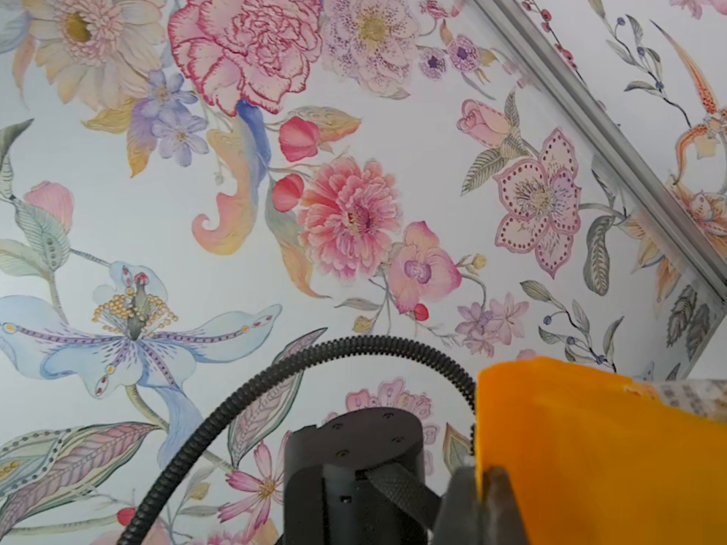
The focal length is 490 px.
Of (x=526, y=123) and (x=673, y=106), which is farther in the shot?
(x=526, y=123)

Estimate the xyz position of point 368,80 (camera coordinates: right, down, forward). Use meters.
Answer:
(0.009, -0.209, 0.559)

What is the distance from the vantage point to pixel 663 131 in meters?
0.513

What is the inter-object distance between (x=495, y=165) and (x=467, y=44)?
14.3 centimetres

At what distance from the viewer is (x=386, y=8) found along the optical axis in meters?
0.549

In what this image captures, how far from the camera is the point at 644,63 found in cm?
45.4

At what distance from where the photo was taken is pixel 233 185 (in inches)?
22.03

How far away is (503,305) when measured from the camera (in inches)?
24.54

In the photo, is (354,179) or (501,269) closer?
(354,179)

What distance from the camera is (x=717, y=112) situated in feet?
1.408

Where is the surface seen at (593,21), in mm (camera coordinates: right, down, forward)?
(246, -255, 466)

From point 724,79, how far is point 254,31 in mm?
483

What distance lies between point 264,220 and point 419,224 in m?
0.172

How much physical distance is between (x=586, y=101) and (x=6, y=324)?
65.5cm

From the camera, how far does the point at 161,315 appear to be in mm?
572

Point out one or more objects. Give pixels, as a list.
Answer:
- yellow packet [626,483]

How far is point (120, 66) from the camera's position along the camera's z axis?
52.9 cm
